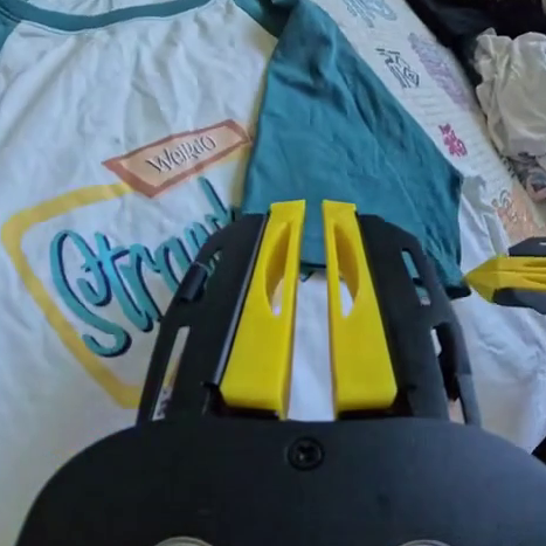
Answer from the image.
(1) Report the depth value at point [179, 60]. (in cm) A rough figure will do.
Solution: 20 cm.
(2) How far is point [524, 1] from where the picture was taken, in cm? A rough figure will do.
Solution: 40 cm.
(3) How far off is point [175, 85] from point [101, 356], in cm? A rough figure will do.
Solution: 17 cm.
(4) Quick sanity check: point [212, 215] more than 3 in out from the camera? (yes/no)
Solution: Yes.
